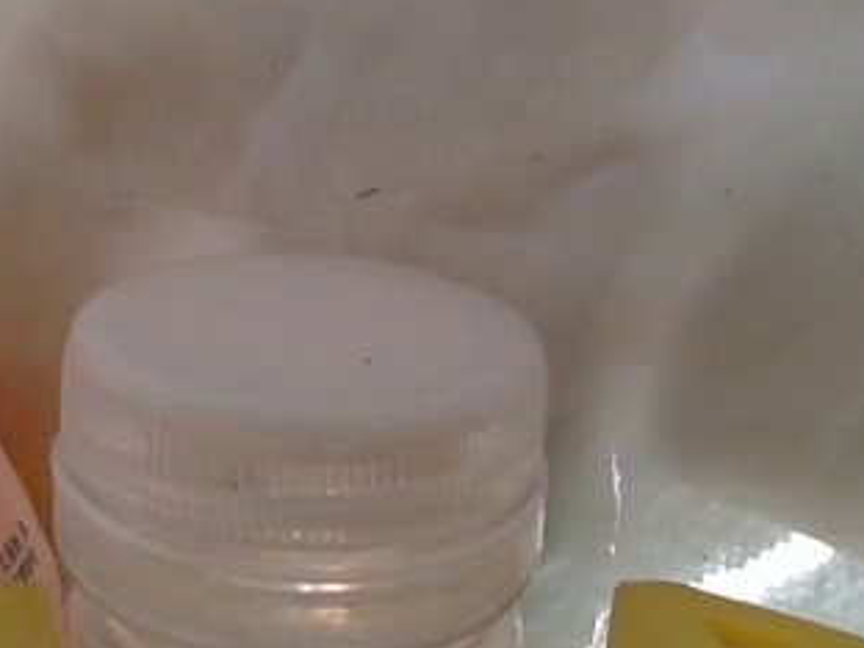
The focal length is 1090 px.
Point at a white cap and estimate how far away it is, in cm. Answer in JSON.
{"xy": [300, 447], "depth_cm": 7.3}
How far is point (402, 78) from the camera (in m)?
0.108
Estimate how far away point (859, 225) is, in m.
0.095
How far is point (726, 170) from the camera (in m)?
0.098
